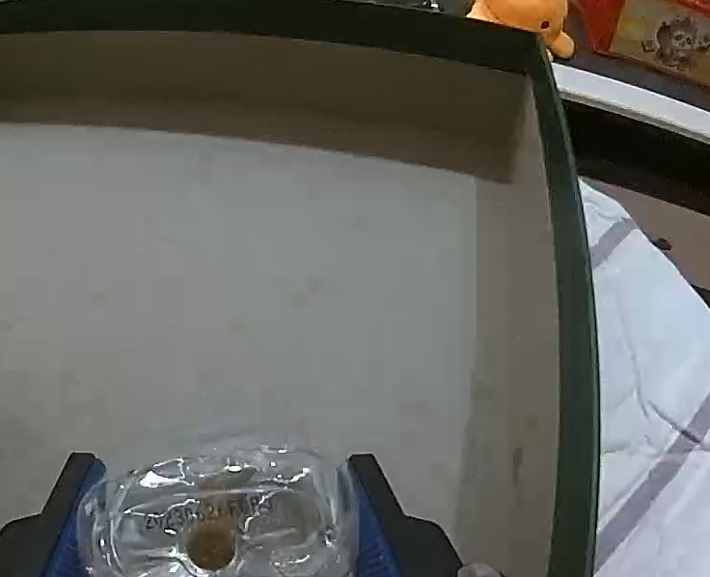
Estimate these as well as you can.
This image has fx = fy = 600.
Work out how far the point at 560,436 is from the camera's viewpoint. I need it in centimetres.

11.9

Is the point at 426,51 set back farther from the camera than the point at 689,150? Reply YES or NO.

NO.

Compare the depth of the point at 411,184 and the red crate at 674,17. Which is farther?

red crate at 674,17

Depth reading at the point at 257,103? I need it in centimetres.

23.0

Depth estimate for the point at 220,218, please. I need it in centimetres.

20.2

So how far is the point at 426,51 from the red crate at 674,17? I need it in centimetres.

90.2

